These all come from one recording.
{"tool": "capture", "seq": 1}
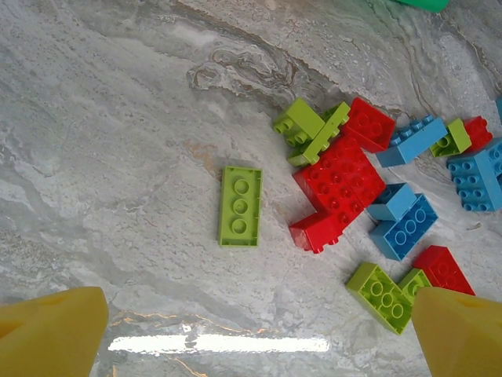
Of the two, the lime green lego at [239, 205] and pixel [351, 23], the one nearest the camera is the lime green lego at [239, 205].
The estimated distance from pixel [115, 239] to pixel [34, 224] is 54 mm.
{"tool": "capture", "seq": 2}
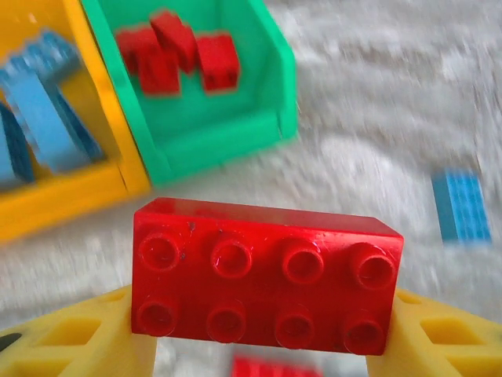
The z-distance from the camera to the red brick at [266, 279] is 70 mm.
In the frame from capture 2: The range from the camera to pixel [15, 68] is 241 mm.
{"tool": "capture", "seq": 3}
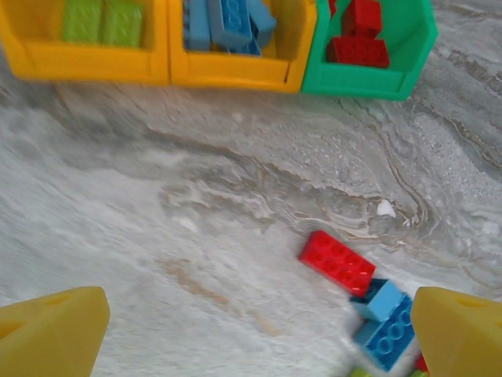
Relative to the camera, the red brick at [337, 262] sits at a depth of 274 mm.
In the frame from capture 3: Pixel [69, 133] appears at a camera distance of 267 mm.
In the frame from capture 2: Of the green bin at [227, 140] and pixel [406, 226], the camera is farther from pixel [406, 226].
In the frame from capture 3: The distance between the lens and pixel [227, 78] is 275 mm.
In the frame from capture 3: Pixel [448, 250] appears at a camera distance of 324 mm.
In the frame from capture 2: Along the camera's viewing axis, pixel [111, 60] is 192 mm out.
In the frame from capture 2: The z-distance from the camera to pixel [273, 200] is 265 mm.
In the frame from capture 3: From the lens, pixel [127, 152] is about 275 mm away.
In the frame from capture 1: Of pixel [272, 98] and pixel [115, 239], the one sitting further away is pixel [272, 98].
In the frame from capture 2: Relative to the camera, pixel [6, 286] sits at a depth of 216 mm.
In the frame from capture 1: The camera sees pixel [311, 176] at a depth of 261 mm.
